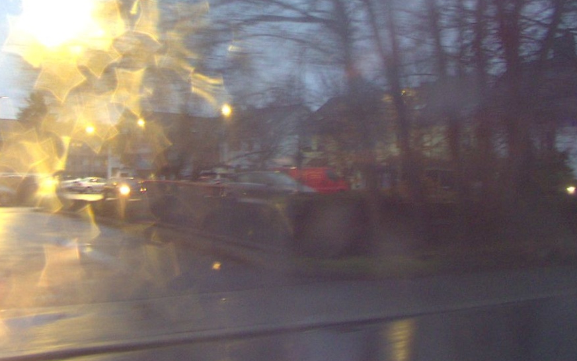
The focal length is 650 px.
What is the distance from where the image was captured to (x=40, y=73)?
15751 millimetres

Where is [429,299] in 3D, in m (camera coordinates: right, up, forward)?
(1.76, -1.47, 8.84)

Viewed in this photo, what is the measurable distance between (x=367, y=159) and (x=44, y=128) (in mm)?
10000

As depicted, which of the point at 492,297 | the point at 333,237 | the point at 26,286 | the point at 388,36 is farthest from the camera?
the point at 333,237

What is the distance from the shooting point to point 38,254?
10384 millimetres

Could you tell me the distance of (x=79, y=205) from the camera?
19038 mm

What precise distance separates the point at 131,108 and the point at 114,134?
0.83m

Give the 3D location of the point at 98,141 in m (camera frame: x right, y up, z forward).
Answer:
(-5.91, 1.17, 19.60)

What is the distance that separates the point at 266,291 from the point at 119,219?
813cm

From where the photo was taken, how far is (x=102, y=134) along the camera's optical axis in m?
17.4

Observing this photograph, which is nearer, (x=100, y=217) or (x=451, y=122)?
(x=451, y=122)

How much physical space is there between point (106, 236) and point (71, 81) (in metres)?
4.88

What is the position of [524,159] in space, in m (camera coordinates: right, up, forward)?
(5.63, 0.49, 17.18)

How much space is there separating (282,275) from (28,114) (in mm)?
11388

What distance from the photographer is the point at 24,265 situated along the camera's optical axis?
937 cm

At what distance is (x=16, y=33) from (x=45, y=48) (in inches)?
32.0

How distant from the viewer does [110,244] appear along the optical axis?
11973 mm

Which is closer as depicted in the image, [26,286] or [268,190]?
[26,286]

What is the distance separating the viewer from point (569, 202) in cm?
2571

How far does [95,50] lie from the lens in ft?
50.2

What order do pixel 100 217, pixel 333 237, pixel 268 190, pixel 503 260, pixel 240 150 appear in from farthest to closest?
pixel 240 150 → pixel 333 237 → pixel 100 217 → pixel 503 260 → pixel 268 190

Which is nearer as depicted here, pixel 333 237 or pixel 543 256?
pixel 543 256

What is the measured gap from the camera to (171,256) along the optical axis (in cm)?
1093
